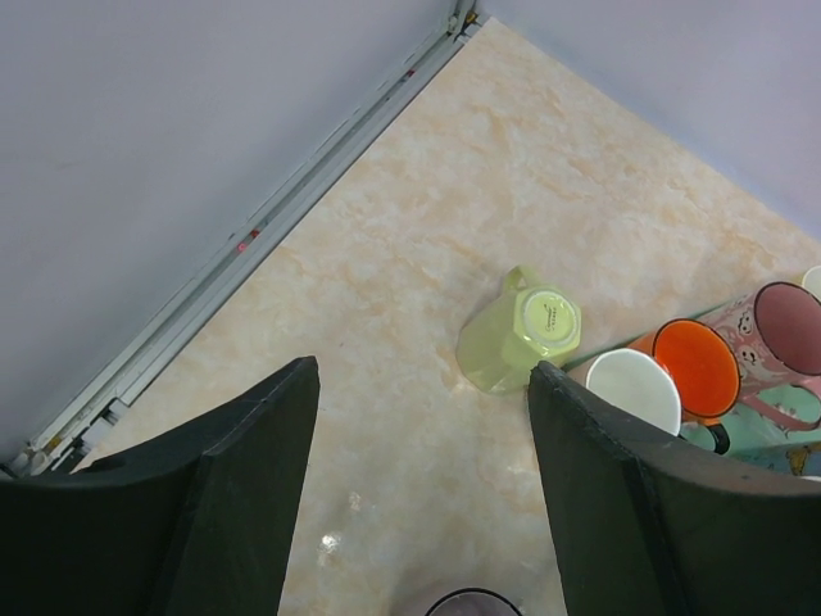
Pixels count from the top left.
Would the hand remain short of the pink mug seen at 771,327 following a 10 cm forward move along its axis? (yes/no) yes
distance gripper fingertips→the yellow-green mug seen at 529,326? The fingertips are 25.4 cm from the yellow-green mug seen at 529,326.
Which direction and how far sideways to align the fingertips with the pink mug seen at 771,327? Approximately 30.4 cm right.
